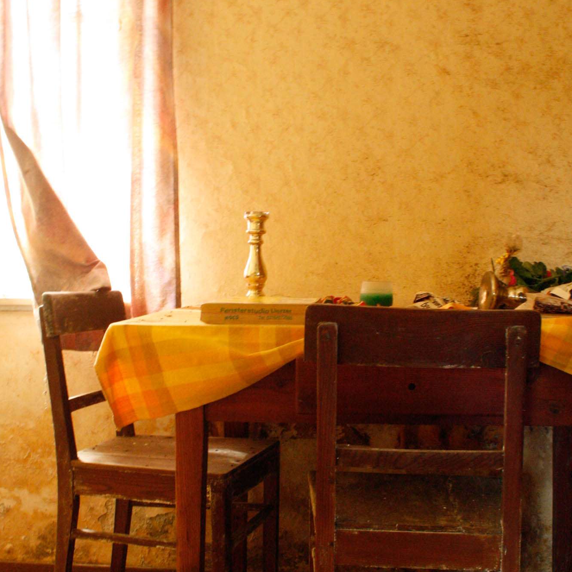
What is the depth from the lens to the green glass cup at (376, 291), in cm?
200.4
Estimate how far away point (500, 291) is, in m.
1.979
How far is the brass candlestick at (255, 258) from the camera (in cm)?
216.2
